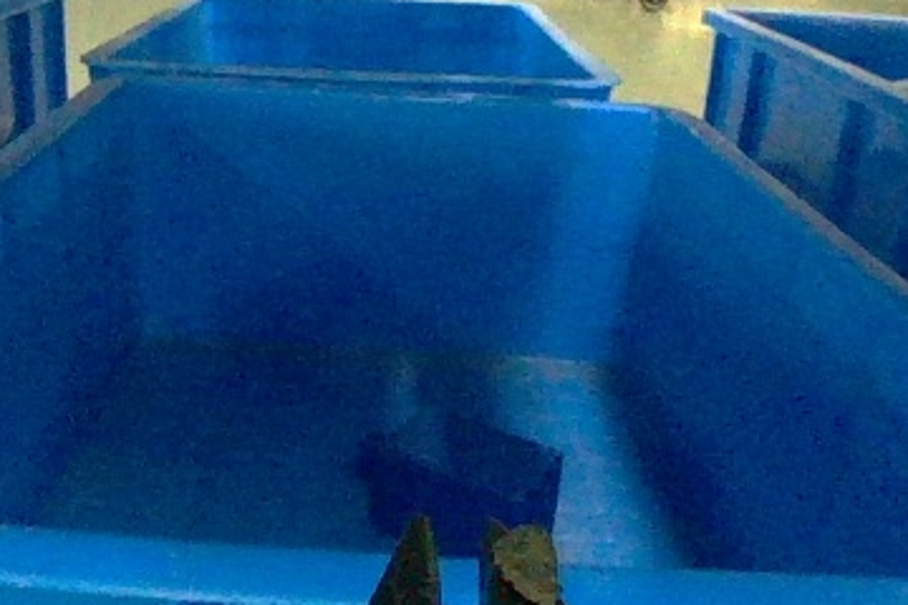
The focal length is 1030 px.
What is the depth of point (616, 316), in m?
0.588
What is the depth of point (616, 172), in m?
0.560
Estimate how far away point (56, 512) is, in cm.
45.0
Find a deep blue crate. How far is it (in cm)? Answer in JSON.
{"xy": [447, 46], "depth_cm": 96.9}
